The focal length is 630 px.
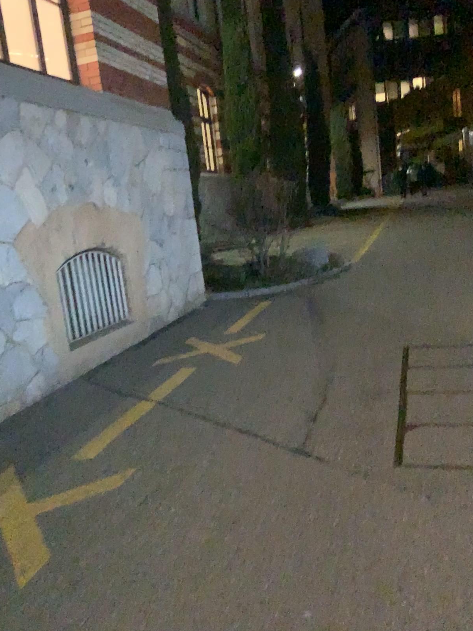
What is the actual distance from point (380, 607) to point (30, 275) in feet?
11.8

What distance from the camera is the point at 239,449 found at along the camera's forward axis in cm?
348

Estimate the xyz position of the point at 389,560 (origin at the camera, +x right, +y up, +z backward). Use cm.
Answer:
(57, -91, -232)

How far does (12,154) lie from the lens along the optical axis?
4665mm

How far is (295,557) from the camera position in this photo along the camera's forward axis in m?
2.39

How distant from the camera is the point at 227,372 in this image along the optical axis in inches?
194

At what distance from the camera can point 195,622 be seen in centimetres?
207

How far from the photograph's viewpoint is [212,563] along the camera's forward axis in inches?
94.7

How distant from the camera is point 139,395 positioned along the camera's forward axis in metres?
4.54

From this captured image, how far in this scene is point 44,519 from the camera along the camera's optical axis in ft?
9.46

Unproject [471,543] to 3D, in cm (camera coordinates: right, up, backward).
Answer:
(90, -87, -239)

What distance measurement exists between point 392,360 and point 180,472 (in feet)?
7.02

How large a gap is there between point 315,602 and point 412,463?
1.18m

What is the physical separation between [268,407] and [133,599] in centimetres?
203

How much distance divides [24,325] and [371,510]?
3.01m

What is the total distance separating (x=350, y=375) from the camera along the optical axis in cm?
454

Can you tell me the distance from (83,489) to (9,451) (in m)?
0.90

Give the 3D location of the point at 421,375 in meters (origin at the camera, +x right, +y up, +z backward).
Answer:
(1.30, -0.42, -4.40)
